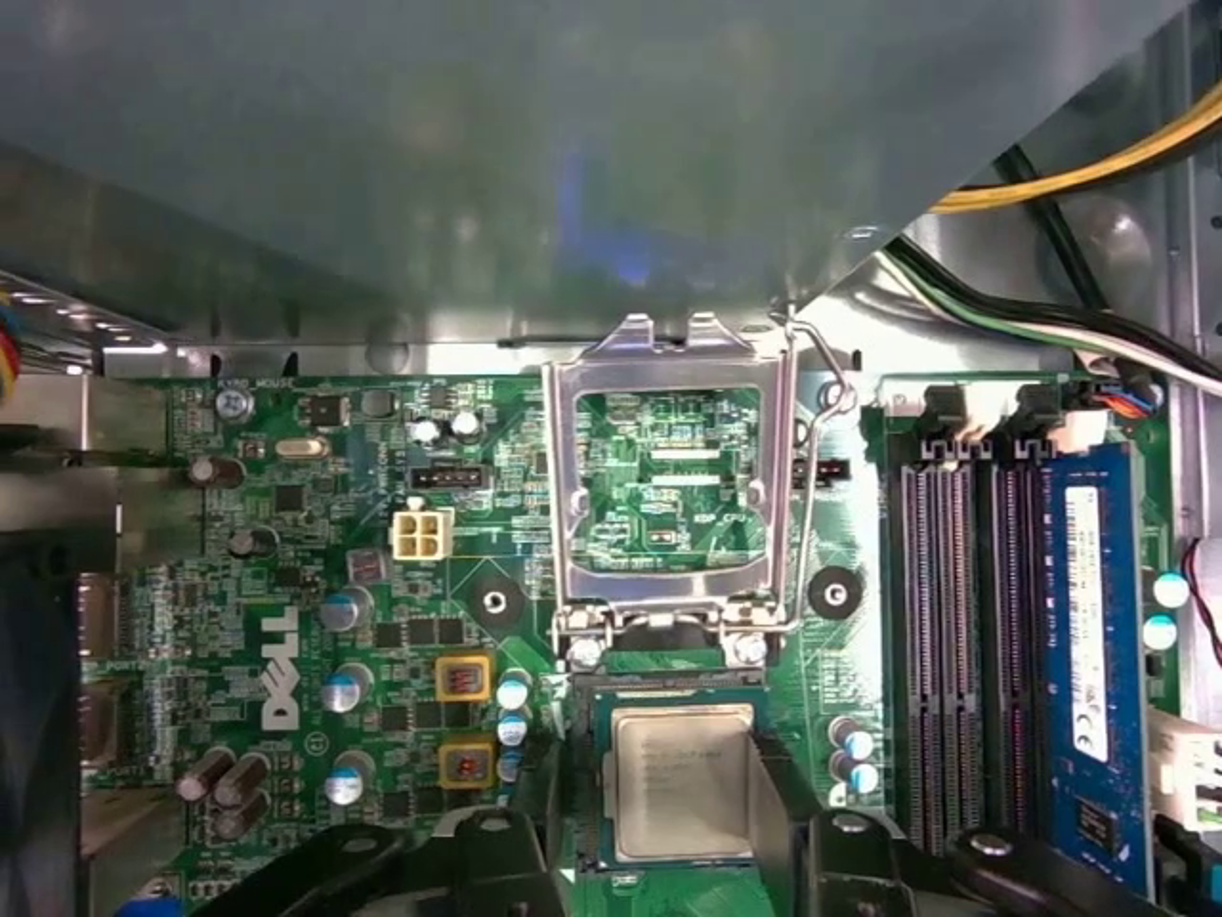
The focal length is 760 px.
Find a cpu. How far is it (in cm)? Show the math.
Location: (680, 774)
Opposite edges: (683, 709), (686, 858)
Apparent span = √((686 − 683)² + (858 − 709)²) = 149 px
True span ≈ 3.2 cm
Distance = focal length × true span ÷ apparent span = 760 × 3.2 ÷ 149 = 16.3 cm
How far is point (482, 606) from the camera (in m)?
0.164
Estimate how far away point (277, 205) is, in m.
0.089
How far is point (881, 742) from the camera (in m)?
0.168
